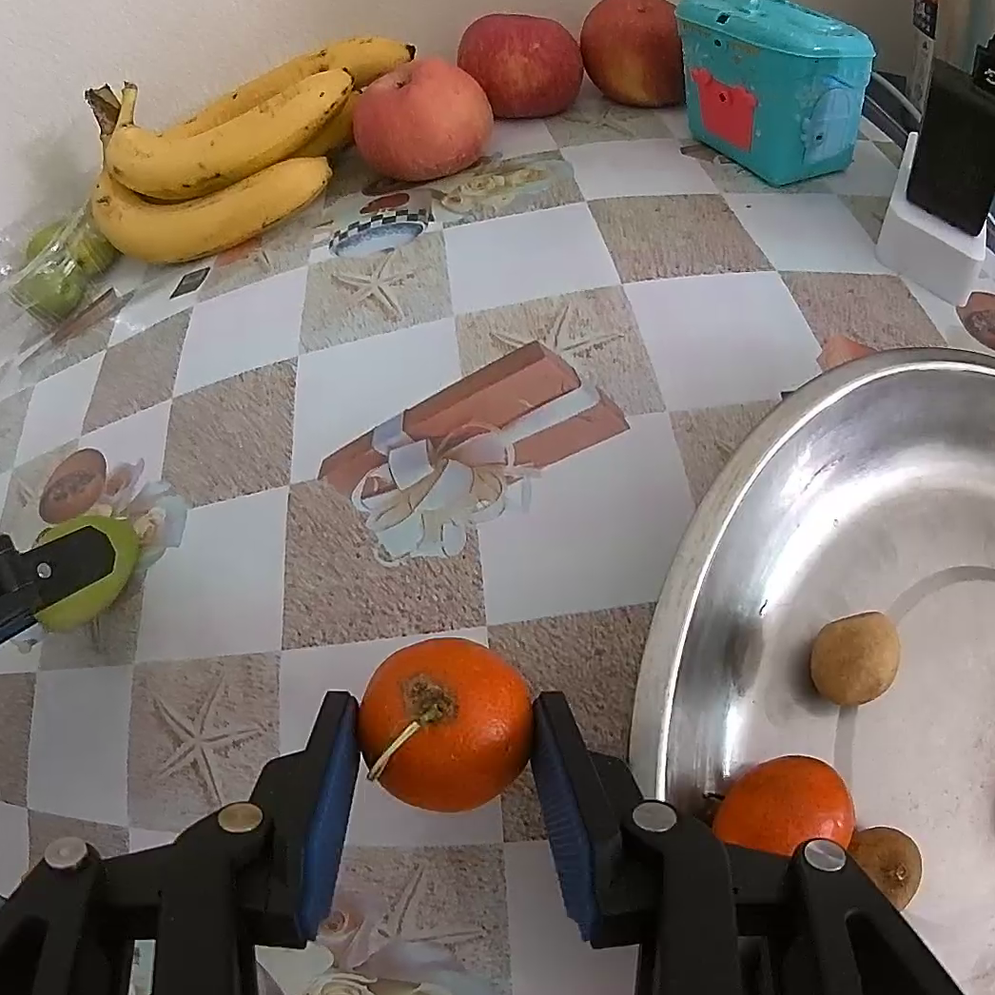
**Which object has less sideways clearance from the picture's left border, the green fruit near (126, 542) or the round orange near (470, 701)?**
the green fruit

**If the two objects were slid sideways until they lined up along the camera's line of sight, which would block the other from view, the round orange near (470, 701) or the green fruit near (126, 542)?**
the round orange

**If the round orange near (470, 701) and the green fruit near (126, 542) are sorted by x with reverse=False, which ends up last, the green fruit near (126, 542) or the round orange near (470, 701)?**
the round orange

